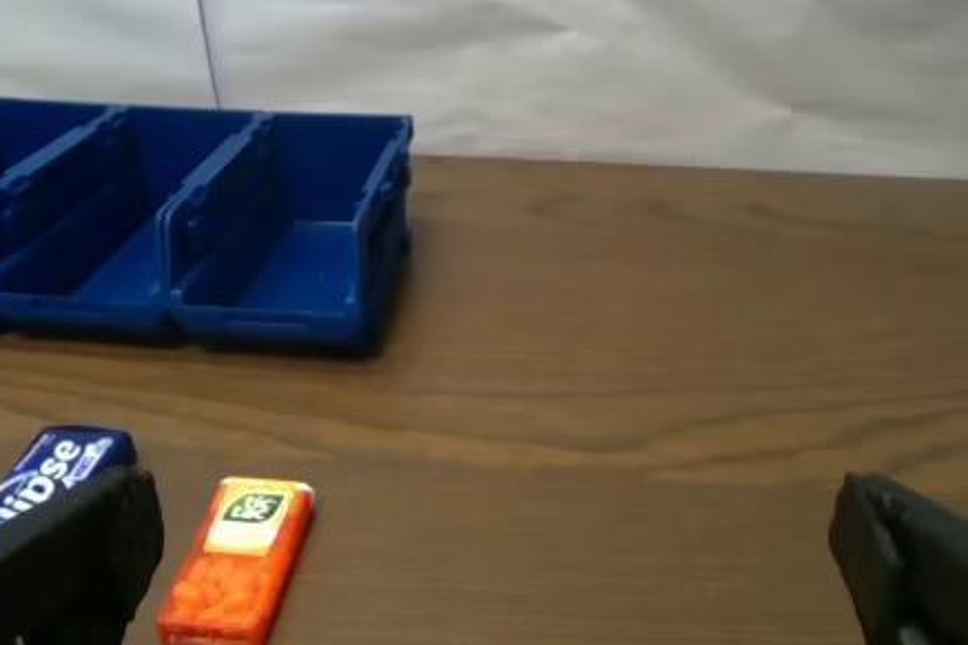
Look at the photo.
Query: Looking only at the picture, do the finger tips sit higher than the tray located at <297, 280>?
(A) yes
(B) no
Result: B
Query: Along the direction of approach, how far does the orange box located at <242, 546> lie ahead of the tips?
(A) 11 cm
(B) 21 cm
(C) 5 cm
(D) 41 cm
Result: A
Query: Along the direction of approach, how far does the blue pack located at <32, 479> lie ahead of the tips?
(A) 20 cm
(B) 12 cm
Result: B
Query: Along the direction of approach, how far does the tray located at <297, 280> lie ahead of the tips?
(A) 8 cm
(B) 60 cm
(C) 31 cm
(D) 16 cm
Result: C
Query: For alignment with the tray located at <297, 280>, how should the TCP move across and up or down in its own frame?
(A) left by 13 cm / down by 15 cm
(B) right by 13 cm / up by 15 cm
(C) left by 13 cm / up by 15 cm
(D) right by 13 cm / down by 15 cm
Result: A
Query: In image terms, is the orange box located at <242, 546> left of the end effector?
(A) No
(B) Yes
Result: B
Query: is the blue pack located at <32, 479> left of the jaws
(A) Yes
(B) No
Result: A
